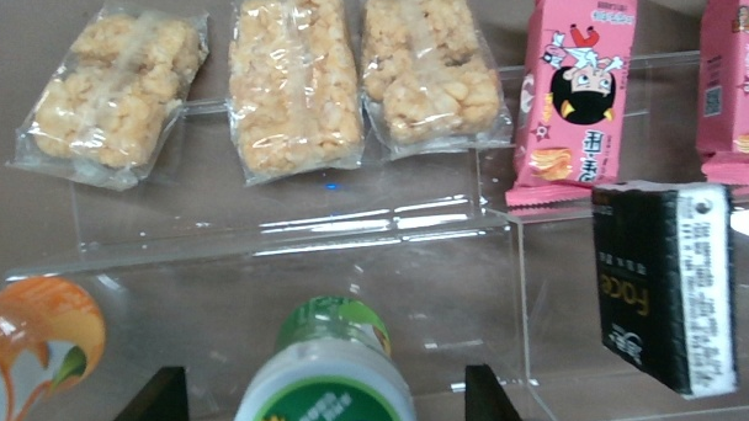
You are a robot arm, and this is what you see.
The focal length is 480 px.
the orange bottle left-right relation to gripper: Left
